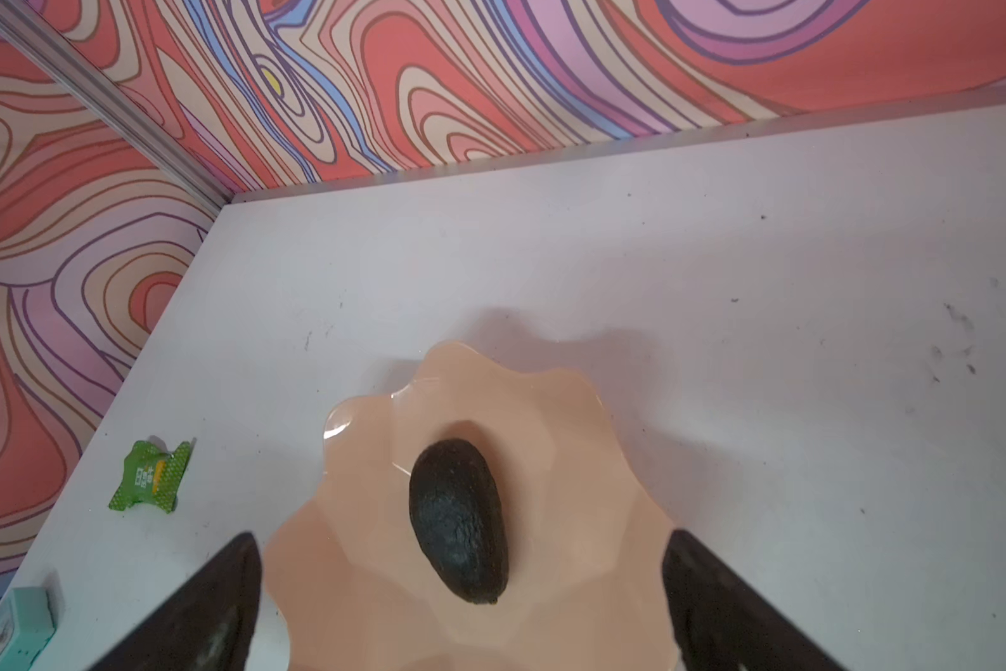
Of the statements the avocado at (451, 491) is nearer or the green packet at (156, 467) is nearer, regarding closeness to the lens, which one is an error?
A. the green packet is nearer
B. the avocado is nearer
A
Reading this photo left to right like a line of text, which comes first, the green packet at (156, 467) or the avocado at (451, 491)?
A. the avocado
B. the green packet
B
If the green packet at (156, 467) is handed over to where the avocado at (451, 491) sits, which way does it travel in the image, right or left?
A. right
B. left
A
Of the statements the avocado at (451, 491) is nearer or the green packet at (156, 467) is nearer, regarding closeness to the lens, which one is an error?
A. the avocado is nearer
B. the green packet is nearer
B
